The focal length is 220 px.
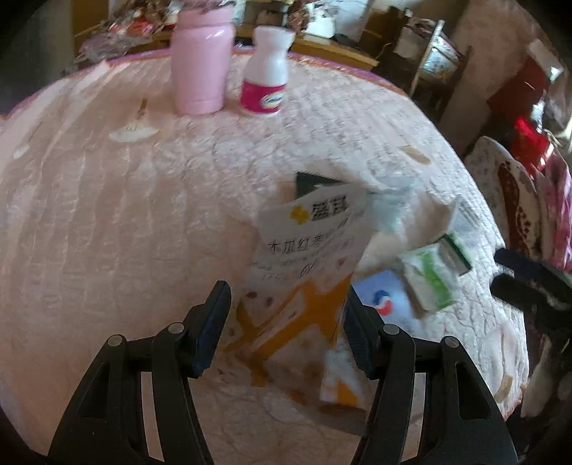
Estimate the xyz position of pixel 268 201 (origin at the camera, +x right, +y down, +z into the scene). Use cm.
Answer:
(-1.1, -2.5, 17.1)

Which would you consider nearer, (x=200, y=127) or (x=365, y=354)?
(x=365, y=354)

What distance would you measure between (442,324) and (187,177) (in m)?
0.256

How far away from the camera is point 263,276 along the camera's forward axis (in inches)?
4.95

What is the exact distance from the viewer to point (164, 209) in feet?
0.485

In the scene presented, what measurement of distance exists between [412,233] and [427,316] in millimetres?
82

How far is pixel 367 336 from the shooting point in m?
0.072

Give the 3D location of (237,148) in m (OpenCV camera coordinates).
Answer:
(-0.043, -0.081, 0.194)

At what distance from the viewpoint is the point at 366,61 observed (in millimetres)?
944

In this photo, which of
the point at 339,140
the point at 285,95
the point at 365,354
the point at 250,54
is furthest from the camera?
the point at 250,54

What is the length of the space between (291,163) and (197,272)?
128 mm

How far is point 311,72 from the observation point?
365 mm

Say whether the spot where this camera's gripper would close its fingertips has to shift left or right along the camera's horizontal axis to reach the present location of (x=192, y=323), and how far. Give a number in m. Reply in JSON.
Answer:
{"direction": "left", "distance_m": 0.036}

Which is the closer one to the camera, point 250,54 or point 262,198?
point 262,198

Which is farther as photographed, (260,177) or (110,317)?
(260,177)

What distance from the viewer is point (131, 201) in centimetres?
14.4

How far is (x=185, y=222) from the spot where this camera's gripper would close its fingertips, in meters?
0.084

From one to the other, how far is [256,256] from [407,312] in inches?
4.30

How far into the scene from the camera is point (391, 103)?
384mm

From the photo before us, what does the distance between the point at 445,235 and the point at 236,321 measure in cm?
19.1

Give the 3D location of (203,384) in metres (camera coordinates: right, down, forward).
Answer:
(-0.046, 0.087, 0.099)

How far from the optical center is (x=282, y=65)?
181mm

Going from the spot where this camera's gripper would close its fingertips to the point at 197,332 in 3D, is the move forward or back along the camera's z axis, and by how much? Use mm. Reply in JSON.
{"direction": "back", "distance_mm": 59}

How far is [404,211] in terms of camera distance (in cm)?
20.3

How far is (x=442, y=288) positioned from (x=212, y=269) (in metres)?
0.177

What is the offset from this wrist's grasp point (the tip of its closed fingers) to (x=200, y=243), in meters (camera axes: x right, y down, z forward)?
(-0.056, -0.028, 0.011)

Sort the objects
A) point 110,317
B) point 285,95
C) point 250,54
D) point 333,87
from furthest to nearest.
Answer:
point 250,54, point 333,87, point 285,95, point 110,317
